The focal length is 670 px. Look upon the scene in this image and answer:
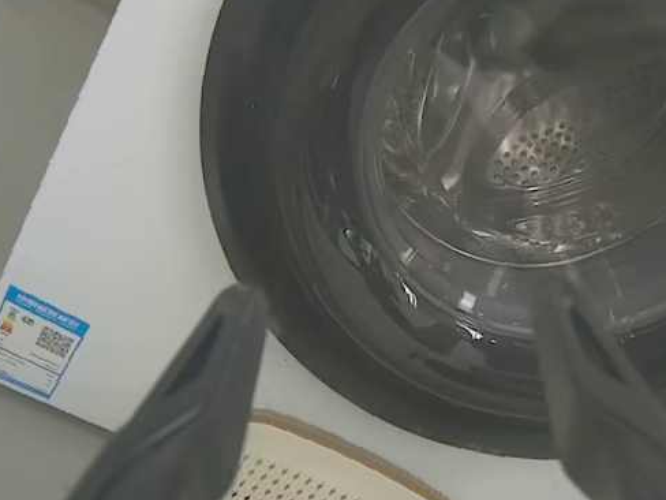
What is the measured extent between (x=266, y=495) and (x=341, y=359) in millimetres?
182

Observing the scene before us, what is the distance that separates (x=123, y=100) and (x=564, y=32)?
0.281 metres

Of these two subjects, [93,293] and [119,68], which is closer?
[119,68]

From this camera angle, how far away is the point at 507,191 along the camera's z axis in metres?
0.493

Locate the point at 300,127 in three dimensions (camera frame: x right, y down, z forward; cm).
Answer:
(-1.8, -7.2, 40.2)

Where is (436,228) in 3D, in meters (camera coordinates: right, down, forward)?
(0.079, -0.015, 0.509)

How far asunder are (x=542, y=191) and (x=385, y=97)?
5.77 inches

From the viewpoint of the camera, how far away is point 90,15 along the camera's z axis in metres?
1.077

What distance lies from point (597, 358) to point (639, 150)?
1.375 feet

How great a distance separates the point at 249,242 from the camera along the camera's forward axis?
1.443 ft

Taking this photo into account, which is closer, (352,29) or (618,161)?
(352,29)

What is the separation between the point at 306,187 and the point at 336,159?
0.027 meters

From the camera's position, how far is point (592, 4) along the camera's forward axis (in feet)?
1.286

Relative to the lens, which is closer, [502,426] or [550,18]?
[550,18]

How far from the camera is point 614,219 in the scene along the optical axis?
487 mm

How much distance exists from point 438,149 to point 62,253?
275 millimetres

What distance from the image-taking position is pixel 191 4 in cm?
38.3

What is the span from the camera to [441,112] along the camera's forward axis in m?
0.460

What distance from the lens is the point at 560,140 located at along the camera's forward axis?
1.526 feet

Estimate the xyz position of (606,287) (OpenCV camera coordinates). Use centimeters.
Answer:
(20.7, 3.0, 49.4)

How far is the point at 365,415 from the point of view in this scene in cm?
57.0
